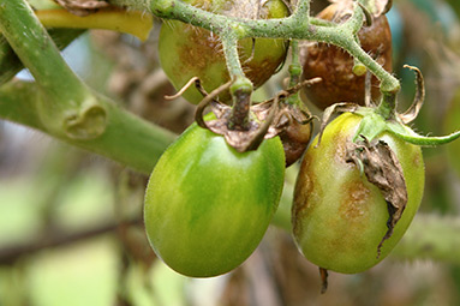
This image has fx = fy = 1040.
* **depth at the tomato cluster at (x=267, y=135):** 32.3cm
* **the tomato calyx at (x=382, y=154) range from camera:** 33.1cm
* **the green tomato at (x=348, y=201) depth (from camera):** 33.4cm
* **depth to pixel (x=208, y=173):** 31.7cm
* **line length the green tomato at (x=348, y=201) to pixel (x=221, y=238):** 4.4cm
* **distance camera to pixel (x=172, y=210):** 31.8cm
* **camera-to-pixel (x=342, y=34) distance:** 32.9cm
